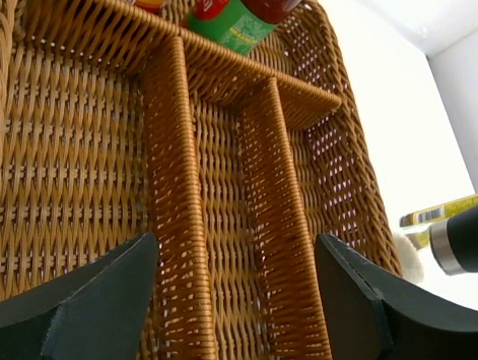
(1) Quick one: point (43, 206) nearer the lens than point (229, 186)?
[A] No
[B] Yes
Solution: [B] Yes
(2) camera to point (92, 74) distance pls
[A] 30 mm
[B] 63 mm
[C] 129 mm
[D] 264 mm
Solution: [D] 264 mm
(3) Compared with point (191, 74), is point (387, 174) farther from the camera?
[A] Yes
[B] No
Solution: [A] Yes
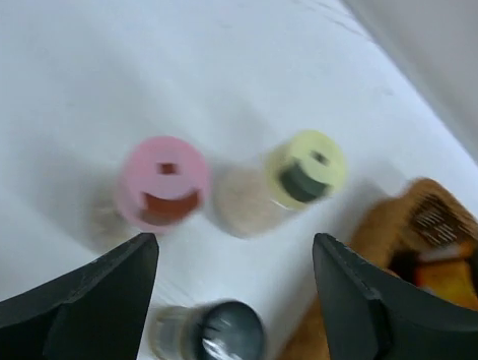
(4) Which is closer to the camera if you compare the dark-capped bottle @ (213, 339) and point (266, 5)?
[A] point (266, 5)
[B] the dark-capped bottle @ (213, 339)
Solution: [B] the dark-capped bottle @ (213, 339)
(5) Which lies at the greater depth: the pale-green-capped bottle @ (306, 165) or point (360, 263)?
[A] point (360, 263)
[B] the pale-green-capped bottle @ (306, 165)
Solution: [B] the pale-green-capped bottle @ (306, 165)
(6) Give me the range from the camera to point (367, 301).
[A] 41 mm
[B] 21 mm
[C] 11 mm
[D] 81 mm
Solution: [D] 81 mm
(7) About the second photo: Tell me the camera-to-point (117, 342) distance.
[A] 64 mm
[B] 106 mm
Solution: [B] 106 mm
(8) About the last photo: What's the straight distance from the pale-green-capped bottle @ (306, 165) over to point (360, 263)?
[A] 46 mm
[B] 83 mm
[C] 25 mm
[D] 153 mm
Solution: [D] 153 mm
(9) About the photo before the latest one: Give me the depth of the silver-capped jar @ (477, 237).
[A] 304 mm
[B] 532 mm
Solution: [A] 304 mm
